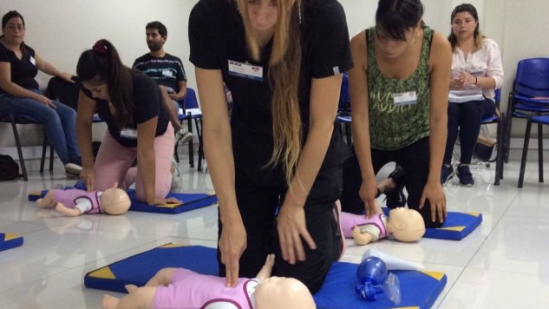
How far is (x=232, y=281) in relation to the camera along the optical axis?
4.73 ft

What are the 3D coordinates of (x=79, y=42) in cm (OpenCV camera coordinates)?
(-189, -109, 548)

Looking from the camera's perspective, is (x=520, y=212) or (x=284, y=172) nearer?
(x=284, y=172)

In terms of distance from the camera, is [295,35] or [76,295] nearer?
[295,35]

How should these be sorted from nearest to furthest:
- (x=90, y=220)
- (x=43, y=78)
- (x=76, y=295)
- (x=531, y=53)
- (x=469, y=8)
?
(x=76, y=295), (x=90, y=220), (x=469, y=8), (x=43, y=78), (x=531, y=53)

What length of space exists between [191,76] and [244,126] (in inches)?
224

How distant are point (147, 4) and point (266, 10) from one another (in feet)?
18.0

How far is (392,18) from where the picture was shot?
2.11 meters

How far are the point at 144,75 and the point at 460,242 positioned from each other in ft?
5.63

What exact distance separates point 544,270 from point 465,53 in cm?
249

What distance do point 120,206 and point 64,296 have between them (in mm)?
1264

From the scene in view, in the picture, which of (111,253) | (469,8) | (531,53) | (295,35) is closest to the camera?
(295,35)

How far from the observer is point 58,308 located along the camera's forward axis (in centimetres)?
160

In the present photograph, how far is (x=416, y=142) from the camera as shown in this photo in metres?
2.51

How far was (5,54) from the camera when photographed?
14.5 ft

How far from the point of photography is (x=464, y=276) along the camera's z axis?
192 cm

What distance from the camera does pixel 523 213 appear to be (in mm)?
2985

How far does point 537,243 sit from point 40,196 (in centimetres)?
265

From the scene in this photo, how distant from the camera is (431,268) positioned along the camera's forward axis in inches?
79.5

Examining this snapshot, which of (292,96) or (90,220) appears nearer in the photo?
(292,96)

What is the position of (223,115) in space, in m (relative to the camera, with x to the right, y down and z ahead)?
(-0.14, -0.10, 1.51)

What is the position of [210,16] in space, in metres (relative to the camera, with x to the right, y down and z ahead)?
(-0.17, -0.36, 1.49)

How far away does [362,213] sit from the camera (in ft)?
8.66
